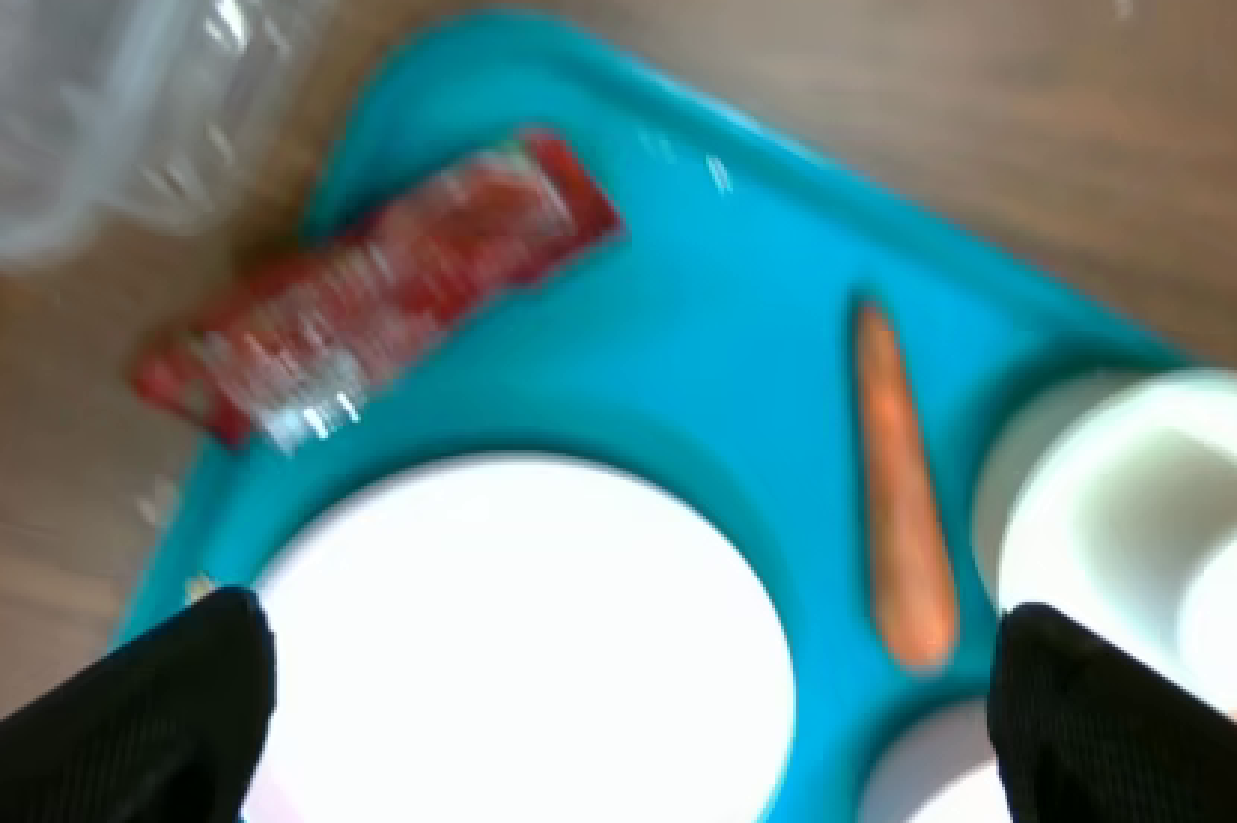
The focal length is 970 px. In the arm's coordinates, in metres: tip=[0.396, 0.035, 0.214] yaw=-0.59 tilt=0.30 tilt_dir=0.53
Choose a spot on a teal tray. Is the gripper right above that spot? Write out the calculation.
Teal tray: pixel (663, 368)
Where the gripper would land: (541, 287)
Gap right in the picture ≈ 0.040 m
Gap up in the picture ≈ -0.030 m
Picture right, in the arm's axes = (cos(yaw), sin(yaw)) = (cos(-0.59), sin(-0.59)) = (0.831, -0.556)
Picture up, in the arm's axes = (-sin(yaw), cos(yaw)) = (0.556, 0.831)
Move = gap right × picture right + gap up × picture up = 0.040 × (0.831, -0.556) + (-0.030) × (0.556, 0.831) = (0.017, -0.047) m
New position = tip + move = (0.396, 0.035) + (0.017, -0.047) = (0.413, -0.012) m
Distance to move = √(0.017² + (-0.047)²) = 0.050 m
Lined up (within 0.02 m)? 0.050 ≥ 0.02, so no
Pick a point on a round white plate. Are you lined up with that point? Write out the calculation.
Round white plate: pixel (535, 651)
Where the gripper would land: (541, 287)
Gap right in the picture ≈ -0.002 m
Gap up in the picture ≈ -0.128 m
Picture right, in the arm's axes = (cos(yaw), sin(yaw)) = (cos(-0.59), sin(-0.59)) = (0.831, -0.556)
Picture up, in the arm's axes = (-sin(yaw), cos(yaw)) = (0.556, 0.831)
Move = gap right × picture right + gap up × picture up = -0.002 × (0.831, -0.556) + (-0.128) × (0.556, 0.831) = (-0.073, -0.105) m
New position = tip + move = (0.396, 0.035) + (-0.073, -0.105) = (0.323, -0.070) m
Distance to move = √((-0.073)² + (-0.105)²) = 0.128 m
Lined up (within 0.02 m)? 0.128 ≥ 0.02, so no
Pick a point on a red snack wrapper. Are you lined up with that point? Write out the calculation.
Red snack wrapper: pixel (296, 344)
Where the gripper would land: (541, 287)
Gap right in the picture ≈ -0.071 m
Gap up in the picture ≈ -0.014 m
Picture right, in the arm's axes = (cos(yaw), sin(yaw)) = (cos(-0.59), sin(-0.59)) = (0.831, -0.556)
Picture up, in the arm's axes = (-sin(yaw), cos(yaw)) = (0.556, 0.831)
Move = gap right × picture right + gap up × picture up = -0.071 × (0.831, -0.556) + (-0.014) × (0.556, 0.831) = (-0.067, 0.028) m
New position = tip + move = (0.396, 0.035) + (-0.067, 0.028) = (0.329, 0.063) m
Distance to move = √((-0.067)² + 0.028²) = 0.073 m
Lined up (within 0.02 m)? 0.073 ≥ 0.02, so no
